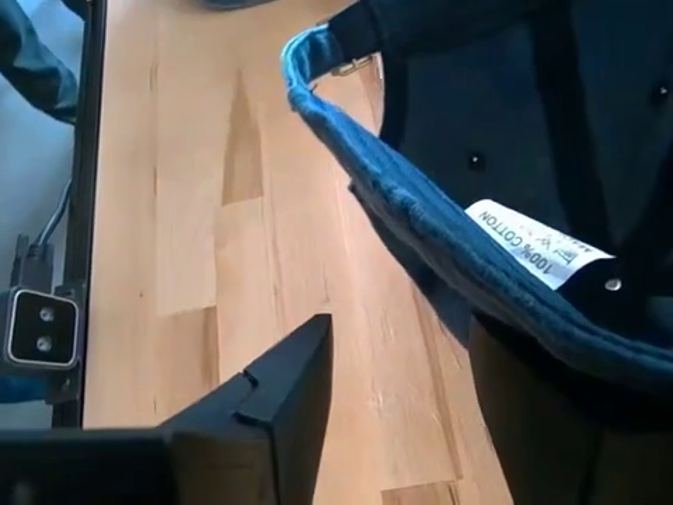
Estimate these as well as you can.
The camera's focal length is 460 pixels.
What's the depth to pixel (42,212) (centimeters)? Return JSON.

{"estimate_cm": 155.5}

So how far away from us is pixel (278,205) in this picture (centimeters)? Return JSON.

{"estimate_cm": 31.2}

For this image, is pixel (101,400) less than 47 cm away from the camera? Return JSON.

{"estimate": true}

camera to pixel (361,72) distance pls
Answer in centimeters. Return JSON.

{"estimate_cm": 33.2}

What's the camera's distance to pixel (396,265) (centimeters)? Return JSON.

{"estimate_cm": 27.7}

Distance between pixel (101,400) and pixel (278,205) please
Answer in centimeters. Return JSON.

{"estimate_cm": 16.9}

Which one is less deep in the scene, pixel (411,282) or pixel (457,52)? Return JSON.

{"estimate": "pixel (457,52)"}

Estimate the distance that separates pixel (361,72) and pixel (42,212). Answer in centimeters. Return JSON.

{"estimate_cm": 157.3}

